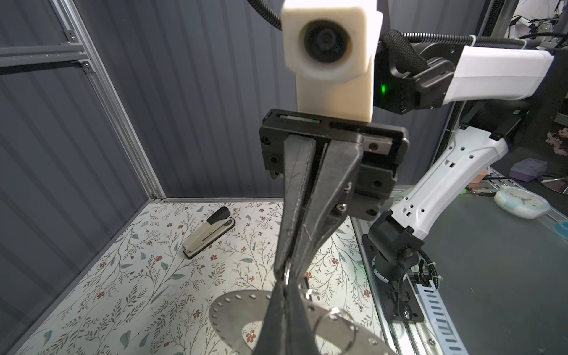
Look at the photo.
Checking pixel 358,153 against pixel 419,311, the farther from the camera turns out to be pixel 419,311.
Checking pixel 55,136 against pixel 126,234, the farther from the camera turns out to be pixel 126,234.
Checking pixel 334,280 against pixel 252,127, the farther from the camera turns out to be pixel 252,127.
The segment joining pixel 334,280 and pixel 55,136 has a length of seven hundred forty millimetres.
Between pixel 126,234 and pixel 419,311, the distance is seven hundred eighty-three millimetres.
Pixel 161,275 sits four hundred ninety-three millimetres from the camera.
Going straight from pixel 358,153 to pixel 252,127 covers five hundred forty-nine millimetres.
